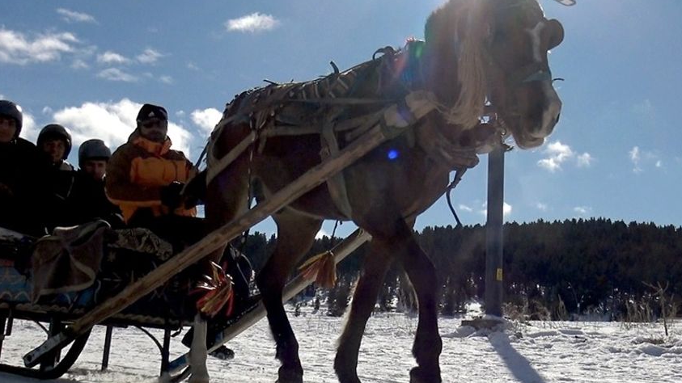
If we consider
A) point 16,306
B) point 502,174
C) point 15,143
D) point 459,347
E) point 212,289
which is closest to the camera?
point 212,289

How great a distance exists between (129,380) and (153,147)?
1.54 meters

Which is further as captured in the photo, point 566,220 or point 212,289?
point 566,220

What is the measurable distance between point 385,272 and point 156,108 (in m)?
2.09

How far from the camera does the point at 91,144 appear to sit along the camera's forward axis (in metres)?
6.93

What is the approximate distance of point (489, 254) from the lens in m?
10.0

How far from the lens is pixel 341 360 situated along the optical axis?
13.1ft

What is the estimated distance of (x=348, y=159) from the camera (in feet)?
12.3

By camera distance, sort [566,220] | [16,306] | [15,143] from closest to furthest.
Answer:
[16,306], [15,143], [566,220]

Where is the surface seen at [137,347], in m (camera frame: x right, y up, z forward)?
(-2.13, -1.64, 8.45)

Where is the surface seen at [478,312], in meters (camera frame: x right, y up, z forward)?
(2.47, -2.18, 14.62)

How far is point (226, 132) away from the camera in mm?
5080

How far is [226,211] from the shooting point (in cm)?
496

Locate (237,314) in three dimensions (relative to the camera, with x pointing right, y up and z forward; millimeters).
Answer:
(-688, -819, 5376)

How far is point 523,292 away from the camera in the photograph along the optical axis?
17.5 meters

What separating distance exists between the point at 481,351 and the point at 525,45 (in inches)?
193

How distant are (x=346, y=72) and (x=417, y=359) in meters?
1.66

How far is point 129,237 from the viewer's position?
15.6 feet

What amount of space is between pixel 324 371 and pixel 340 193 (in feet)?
8.34

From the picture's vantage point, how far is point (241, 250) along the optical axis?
5.47m

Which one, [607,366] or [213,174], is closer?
[213,174]

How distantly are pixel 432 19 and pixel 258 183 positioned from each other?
158 cm

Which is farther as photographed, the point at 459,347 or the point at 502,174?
the point at 502,174
